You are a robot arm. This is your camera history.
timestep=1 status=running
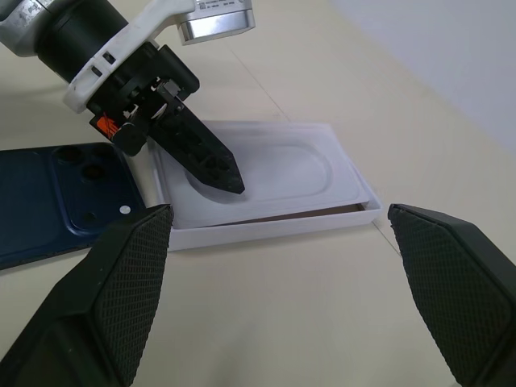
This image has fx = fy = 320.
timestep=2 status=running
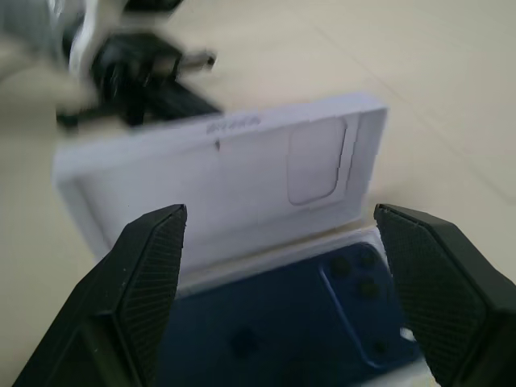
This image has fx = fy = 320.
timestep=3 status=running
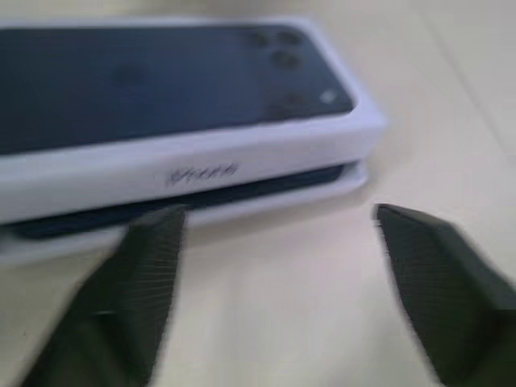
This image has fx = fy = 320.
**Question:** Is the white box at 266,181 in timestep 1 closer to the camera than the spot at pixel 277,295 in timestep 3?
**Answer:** Nope

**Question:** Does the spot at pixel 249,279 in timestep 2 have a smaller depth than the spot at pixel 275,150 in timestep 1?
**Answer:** Yep

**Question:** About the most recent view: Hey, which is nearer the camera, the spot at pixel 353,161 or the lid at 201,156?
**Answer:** lid at 201,156

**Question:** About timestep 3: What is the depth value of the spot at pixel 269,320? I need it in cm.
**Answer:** 13.5

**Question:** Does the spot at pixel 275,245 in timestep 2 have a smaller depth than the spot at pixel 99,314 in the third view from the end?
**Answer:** Nope

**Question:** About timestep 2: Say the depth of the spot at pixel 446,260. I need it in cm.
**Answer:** 6.7

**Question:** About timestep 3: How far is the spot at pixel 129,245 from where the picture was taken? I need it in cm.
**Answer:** 7.0

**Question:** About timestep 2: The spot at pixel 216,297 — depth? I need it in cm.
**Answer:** 19.6

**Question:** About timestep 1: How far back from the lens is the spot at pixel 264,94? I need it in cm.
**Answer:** 33.9

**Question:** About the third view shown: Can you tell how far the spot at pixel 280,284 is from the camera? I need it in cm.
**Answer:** 14.2

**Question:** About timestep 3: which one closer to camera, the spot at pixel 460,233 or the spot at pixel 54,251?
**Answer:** spot at pixel 460,233

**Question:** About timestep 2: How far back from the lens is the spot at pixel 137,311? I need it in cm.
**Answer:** 6.3

